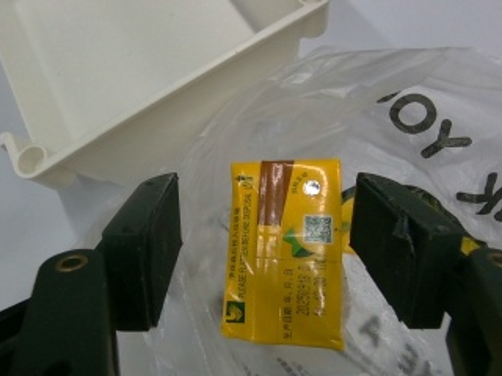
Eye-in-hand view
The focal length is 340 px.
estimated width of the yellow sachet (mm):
39
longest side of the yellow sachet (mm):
62
